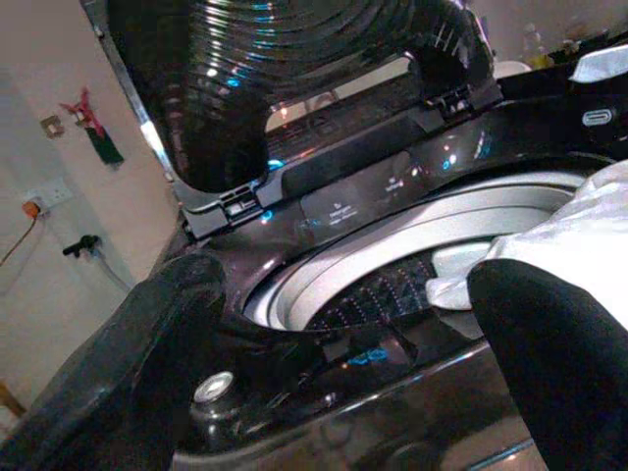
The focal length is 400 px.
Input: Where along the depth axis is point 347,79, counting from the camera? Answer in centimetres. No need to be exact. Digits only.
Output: 51
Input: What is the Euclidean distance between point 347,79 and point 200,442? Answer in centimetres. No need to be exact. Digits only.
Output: 45
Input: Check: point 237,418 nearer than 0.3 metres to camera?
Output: Yes
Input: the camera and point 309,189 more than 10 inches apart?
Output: Yes
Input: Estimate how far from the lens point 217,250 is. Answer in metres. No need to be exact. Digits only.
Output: 0.53
